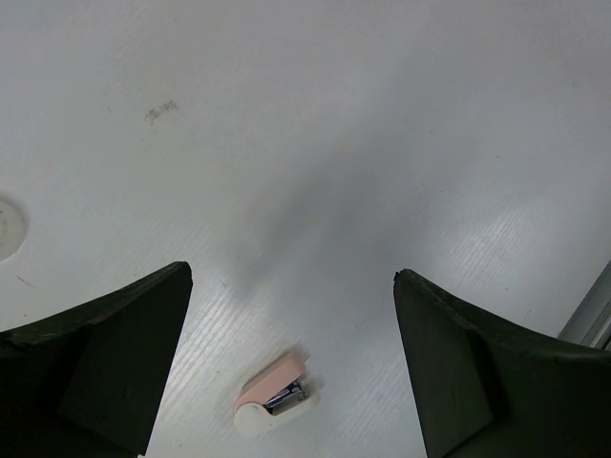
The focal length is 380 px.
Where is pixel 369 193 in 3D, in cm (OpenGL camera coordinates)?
(5.4, 3.3, -31.6)

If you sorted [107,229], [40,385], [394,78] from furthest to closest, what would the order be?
[394,78], [107,229], [40,385]

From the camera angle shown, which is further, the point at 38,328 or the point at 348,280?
the point at 348,280

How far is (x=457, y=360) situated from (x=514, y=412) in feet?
0.077

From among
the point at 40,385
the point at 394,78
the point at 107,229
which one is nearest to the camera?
the point at 40,385

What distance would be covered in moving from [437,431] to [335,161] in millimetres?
244

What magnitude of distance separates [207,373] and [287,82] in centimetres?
24.9

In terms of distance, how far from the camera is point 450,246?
0.319 meters

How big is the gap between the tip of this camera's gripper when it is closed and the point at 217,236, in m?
0.170

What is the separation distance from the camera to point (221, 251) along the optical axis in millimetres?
305

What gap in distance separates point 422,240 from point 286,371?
154mm

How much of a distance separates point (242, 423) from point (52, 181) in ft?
0.792

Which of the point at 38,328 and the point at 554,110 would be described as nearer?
the point at 38,328

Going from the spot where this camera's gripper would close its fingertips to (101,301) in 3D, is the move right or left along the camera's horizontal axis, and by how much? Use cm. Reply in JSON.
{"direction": "left", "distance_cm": 5.0}

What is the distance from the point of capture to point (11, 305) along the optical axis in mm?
292

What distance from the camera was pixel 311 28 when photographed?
0.321 meters

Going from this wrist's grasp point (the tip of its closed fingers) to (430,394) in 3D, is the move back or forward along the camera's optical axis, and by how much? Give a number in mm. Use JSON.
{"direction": "back", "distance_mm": 43}

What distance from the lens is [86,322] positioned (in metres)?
0.086

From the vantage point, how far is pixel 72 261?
0.297 metres

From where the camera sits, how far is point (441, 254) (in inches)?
12.51

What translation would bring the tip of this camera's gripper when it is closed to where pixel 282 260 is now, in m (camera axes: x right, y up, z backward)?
(-0.013, -0.006, -0.159)

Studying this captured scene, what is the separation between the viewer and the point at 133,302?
102mm

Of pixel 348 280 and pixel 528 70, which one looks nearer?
pixel 348 280

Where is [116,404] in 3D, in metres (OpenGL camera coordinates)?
(-0.048, -0.044, -0.095)

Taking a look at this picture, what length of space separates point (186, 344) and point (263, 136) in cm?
18.1

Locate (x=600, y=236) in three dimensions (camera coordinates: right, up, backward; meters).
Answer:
(0.262, -0.003, -0.329)

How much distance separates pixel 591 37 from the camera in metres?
0.338
